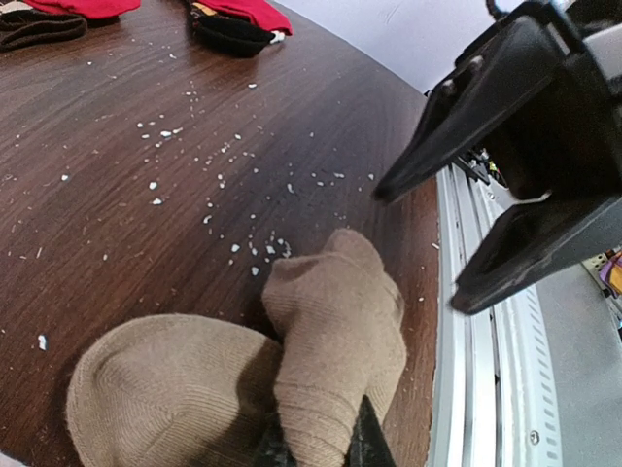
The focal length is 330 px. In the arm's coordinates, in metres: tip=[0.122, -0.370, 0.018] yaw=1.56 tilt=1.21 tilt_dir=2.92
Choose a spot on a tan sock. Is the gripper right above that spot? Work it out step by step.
Tan sock: at (335, 306)
Where the gripper would land: (323, 410)
Error right in the picture ≈ -0.007 m (measured parallel to the ground, though from here the point appears right of the landing spot)
Error up in the picture ≈ 0.027 m
Picture right, in the arm's axes = (cos(yaw), sin(yaw)) = (cos(1.56), sin(1.56)) = (0.011, 1.000)
Picture up, in the arm's axes = (-sin(yaw), cos(yaw)) = (-1.000, 0.011)
Move = error right × picture right + error up × picture up = -0.007 × (0.011, 1.000) + 0.027 × (-1.000, 0.011) = (-0.027, -0.007) m
Goal = tip + move = (0.122, -0.370) + (-0.027, -0.007) = (0.095, -0.377) m
Length of the move = √((-0.027)² + (-0.007)²) = 0.028 m
Lined up (within 0.02 m)? 0.028 ≥ 0.02, so no
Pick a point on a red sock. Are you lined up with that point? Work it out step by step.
Red sock: at (262, 15)
Where the gripper would land: (323, 410)
Error right in the picture ≈ -0.081 m
Error up in the picture ≈ 0.359 m
Picture right, in the arm's axes = (cos(yaw), sin(yaw)) = (cos(1.56), sin(1.56)) = (0.011, 1.000)
Picture up, in the arm's axes = (-sin(yaw), cos(yaw)) = (-1.000, 0.011)
Move = error right × picture right + error up × picture up = -0.081 × (0.011, 1.000) + 0.359 × (-1.000, 0.011) = (-0.360, -0.077) m
Goal = tip + move = (0.122, -0.370) + (-0.360, -0.077) = (-0.238, -0.447) m
Length of the move = √((-0.360)² + (-0.077)²) = 0.368 m
Lined up (within 0.02 m)? 0.368 ≥ 0.02, so no
